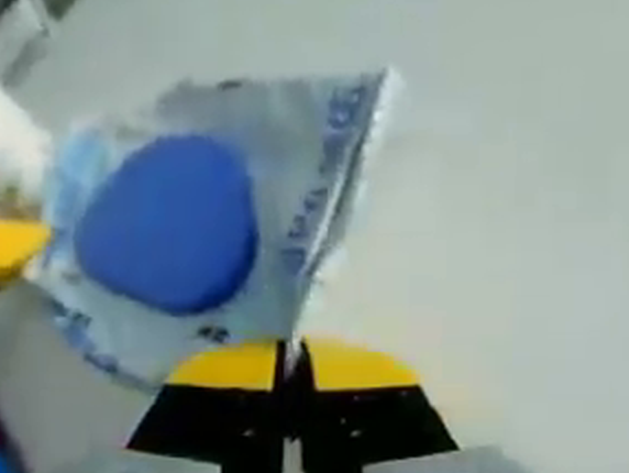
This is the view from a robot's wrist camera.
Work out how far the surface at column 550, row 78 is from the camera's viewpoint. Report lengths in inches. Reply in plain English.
Somewhere near 4.9 inches.
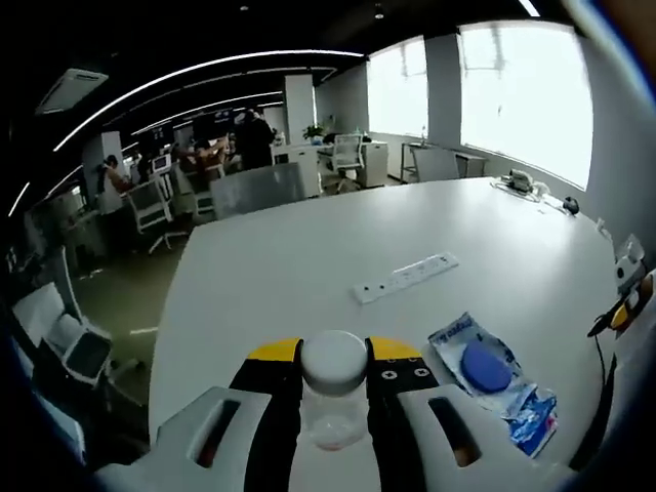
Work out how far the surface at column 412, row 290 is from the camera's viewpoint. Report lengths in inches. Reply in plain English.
Somewhere near 16.8 inches.
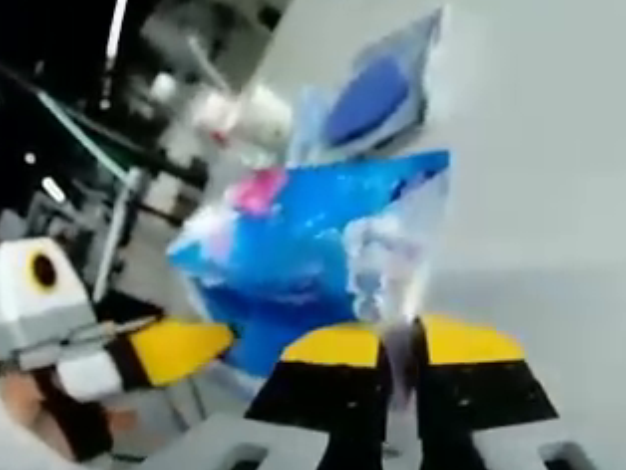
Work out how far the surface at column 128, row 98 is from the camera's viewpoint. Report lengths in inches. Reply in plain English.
Somewhere near 178.1 inches.
